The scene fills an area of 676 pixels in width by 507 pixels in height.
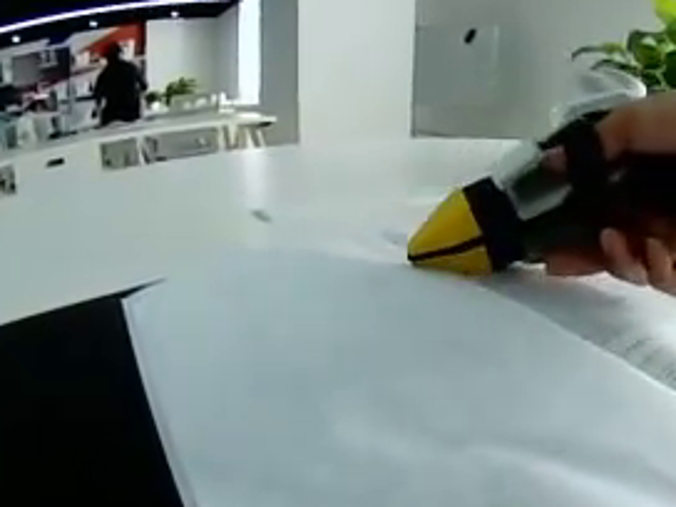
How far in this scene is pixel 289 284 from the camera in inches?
12.32

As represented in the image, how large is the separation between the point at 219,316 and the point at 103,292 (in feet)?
0.372

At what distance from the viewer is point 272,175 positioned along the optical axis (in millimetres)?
727

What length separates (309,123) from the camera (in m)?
2.877

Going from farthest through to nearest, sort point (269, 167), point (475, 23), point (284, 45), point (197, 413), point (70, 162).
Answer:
point (475, 23) > point (284, 45) > point (70, 162) > point (269, 167) > point (197, 413)

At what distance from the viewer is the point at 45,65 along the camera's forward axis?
4214 mm

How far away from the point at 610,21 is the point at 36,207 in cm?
289.7

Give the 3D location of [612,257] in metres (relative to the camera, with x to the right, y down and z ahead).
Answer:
(0.152, -0.004, 0.265)

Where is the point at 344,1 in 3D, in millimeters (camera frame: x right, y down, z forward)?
(11, -1449, 2734)

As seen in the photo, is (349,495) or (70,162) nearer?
(349,495)

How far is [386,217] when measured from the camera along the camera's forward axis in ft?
1.581

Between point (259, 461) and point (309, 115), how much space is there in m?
2.821

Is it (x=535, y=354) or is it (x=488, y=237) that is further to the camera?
(x=488, y=237)

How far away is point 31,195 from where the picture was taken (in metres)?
0.829

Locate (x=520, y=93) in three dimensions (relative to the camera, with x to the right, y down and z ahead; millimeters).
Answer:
(1120, -1072, 3108)

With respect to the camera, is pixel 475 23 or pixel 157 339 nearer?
pixel 157 339

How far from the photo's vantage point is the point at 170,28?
631.6cm

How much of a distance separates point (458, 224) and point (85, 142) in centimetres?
221.1

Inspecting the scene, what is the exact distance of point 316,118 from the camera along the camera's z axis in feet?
9.459

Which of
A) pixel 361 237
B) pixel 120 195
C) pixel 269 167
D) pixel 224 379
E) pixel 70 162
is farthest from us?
pixel 70 162

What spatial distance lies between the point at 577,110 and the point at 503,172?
0.074m

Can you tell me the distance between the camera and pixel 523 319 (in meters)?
0.250

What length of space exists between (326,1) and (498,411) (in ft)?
9.584
